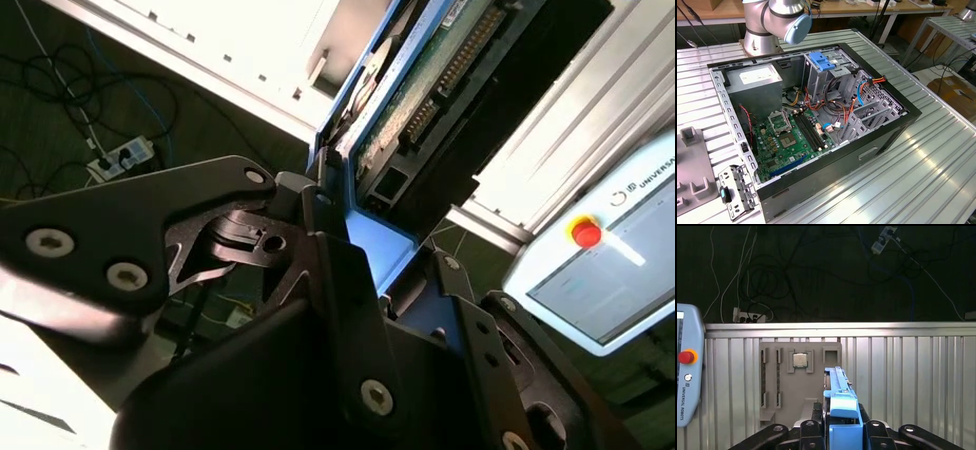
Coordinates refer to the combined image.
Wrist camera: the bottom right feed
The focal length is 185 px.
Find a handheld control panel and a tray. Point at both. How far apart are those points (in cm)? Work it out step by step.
Handheld control panel: pixel (688, 370), depth ≈ 43.1 cm
Tray: pixel (801, 389), depth ≈ 46.2 cm
Offset in the image plane ≈ 26.8 cm
Depth offset = 46.2 − 43.1 = 3.1 cm
Distance = √(offset in the image plane² + depth offset²) = √(26.8² + 3.1²) = 27.0 cm
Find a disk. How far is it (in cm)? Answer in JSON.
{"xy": [838, 384], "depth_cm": 17.3}
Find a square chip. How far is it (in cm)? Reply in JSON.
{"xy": [800, 360], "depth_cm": 44.9}
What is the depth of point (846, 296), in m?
1.292
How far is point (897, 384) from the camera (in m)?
0.474
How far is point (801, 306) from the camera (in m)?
1.286
